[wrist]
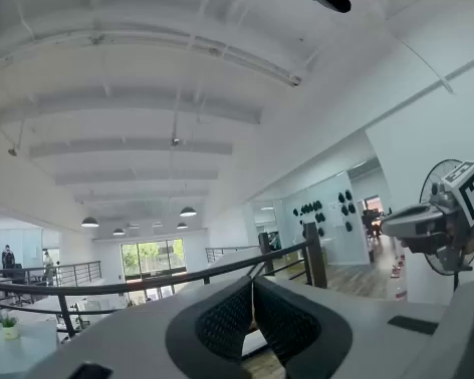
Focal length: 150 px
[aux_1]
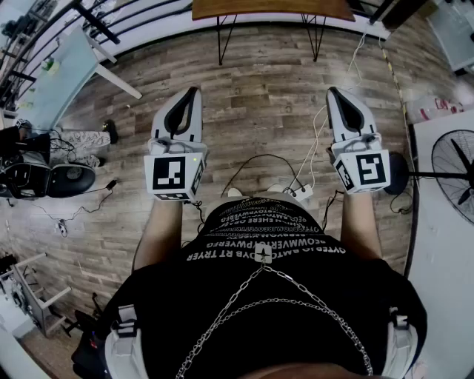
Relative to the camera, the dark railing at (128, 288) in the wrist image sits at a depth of 0.98 metres.
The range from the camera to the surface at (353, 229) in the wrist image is 2.95 metres.
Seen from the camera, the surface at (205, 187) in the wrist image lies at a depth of 6.38 metres.
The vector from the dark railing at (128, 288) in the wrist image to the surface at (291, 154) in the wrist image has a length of 2.68 metres.
